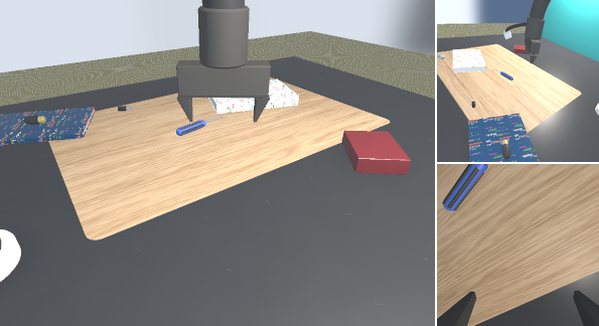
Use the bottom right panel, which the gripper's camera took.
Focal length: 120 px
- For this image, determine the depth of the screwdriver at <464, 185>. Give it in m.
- 0.133 m from the camera.
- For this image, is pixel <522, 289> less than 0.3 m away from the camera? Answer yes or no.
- Yes.
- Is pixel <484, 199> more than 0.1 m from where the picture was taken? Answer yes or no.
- Yes.
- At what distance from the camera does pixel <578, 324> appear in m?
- Maybe 0.260 m.
